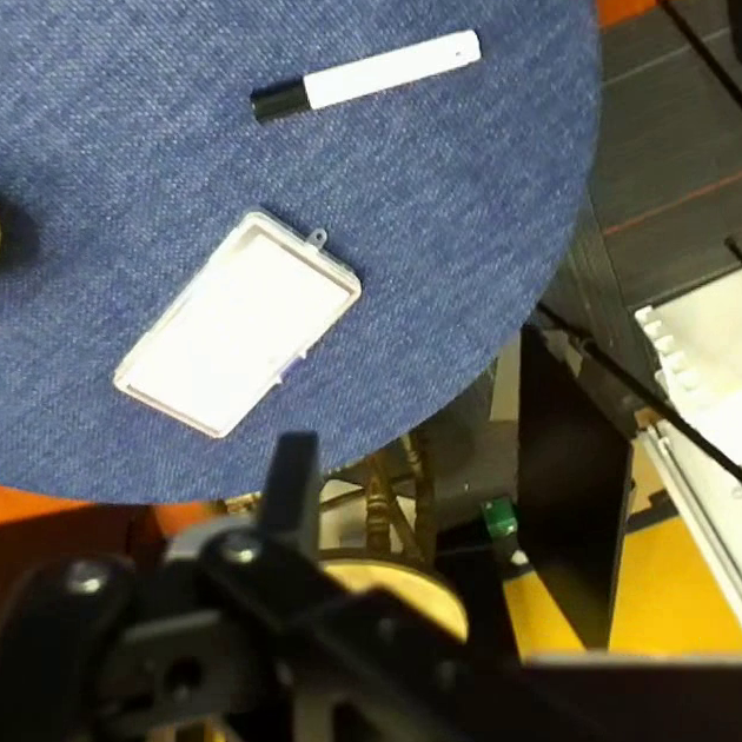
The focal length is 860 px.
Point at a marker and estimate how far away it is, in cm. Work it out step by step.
Location: (445, 53)
Edges: (253, 108), (478, 44)
Span in the image = √((478 − 253)² + (108 − 44)²) = 234 px
Physical span ≈ 14.2 cm
Distance from the camera = focal length × physical span / span in the image = 860 × 14.2 / 234 = 52.2 cm
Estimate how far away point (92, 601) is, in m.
0.102
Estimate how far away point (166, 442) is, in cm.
67.9
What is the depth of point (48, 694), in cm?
8.8
